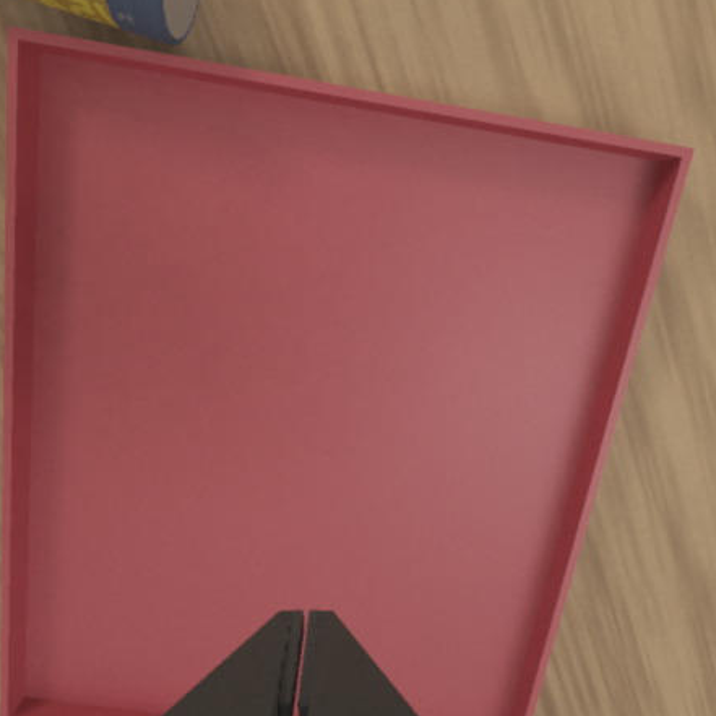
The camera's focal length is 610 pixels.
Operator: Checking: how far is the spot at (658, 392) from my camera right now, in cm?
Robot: ~19.7 centimetres
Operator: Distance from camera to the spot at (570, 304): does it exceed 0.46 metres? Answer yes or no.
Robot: no
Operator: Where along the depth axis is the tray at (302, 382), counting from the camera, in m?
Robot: ~0.192 metres
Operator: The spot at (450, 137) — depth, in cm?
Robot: ~17.8 centimetres
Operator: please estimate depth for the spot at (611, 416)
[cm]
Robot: ~18.3 centimetres
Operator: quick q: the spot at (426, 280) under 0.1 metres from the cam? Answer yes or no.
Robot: no
